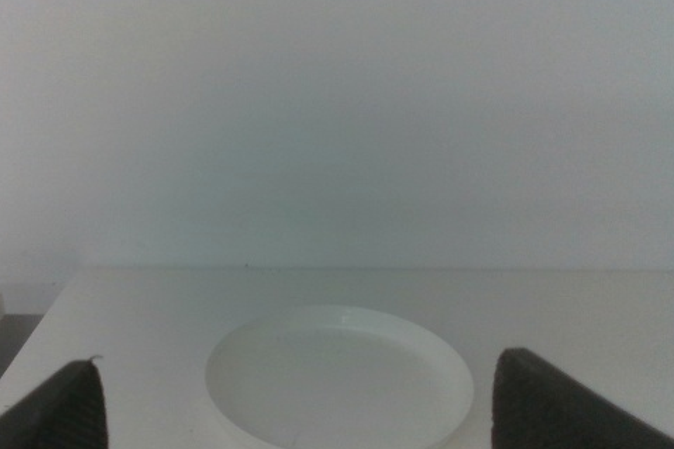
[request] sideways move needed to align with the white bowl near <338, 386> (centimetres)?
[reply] right 4.0 centimetres
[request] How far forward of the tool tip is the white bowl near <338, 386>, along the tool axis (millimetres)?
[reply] 294 millimetres
